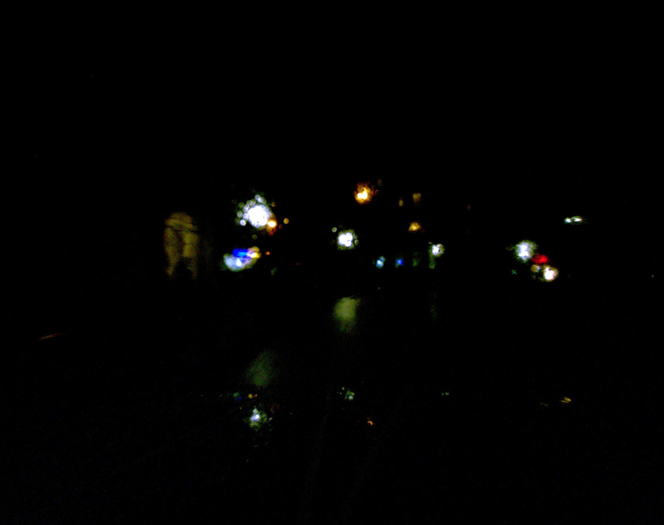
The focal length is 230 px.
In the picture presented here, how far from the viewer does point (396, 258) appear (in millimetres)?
29195

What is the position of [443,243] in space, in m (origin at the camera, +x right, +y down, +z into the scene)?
(15.06, -2.95, 31.93)

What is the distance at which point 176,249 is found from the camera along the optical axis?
14311 millimetres

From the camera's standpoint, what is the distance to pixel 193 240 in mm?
10115

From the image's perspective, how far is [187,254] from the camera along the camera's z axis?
11974 millimetres

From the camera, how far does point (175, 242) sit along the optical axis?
14267 millimetres

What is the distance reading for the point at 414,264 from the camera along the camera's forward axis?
120ft

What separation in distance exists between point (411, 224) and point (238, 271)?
72.1 feet

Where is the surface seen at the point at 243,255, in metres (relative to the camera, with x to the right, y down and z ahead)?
(-9.90, -1.01, 25.68)

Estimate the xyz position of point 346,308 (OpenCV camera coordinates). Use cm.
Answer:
(52, 165, 895)

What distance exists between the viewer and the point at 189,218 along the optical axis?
31.0ft

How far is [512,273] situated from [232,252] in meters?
40.3

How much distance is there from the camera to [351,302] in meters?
10.3
